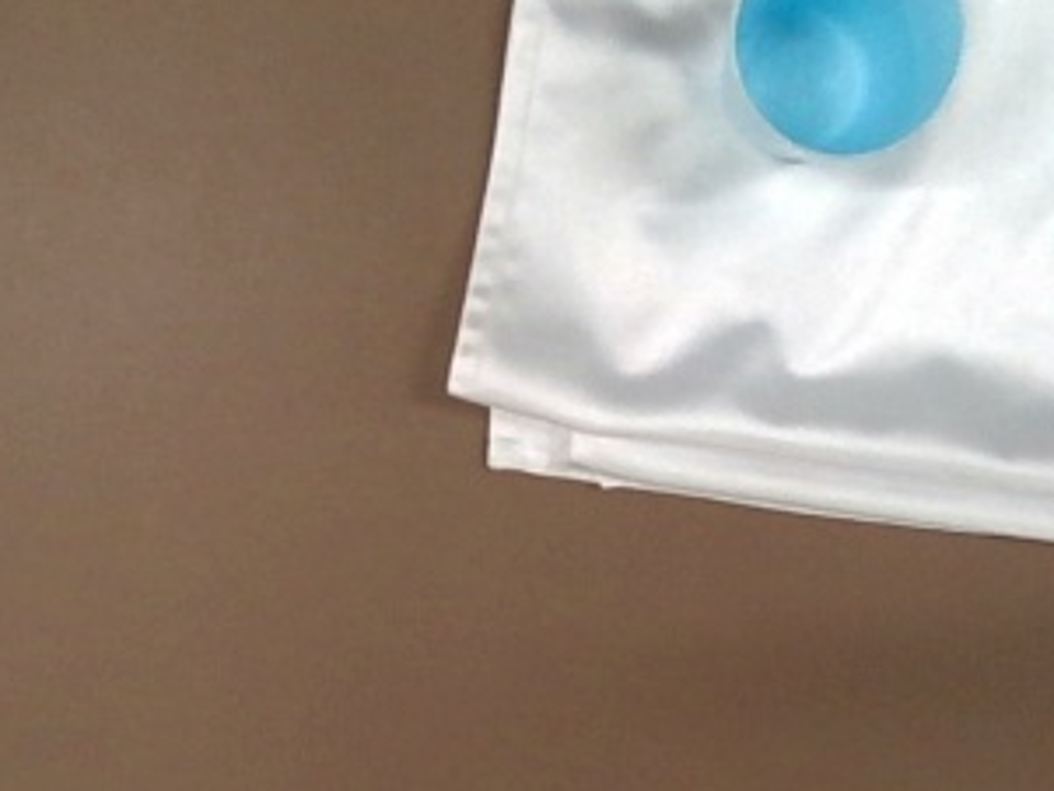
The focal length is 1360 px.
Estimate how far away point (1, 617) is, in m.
0.556
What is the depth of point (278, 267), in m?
0.532
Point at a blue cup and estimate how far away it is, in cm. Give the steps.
Position in the image: (852, 15)
Opposite edges: (733, 36), (961, 36)
Span in pixels = 961 − 733 = 228 px
Actual span ≈ 8.1 cm
Distance = focal length × actual span / span in pixels = 1360 × 8.1 / 228 = 48.3 cm
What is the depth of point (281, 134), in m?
0.524
